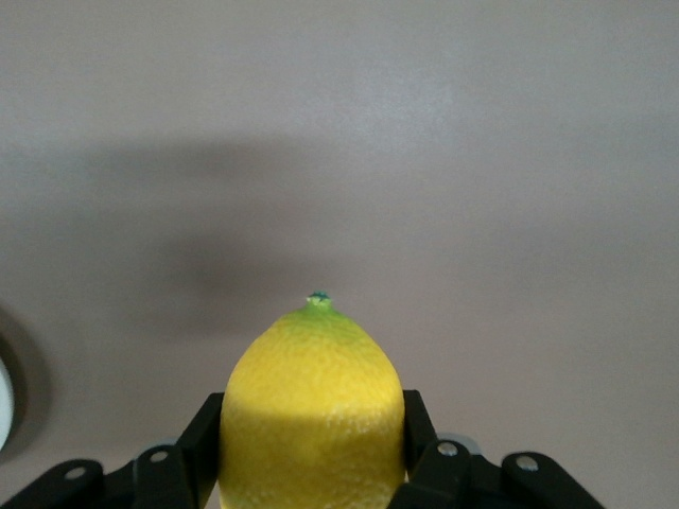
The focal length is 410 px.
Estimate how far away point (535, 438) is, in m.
0.428
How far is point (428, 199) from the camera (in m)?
0.353
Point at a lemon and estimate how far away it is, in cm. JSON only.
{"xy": [312, 423], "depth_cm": 10.5}
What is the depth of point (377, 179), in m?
0.345
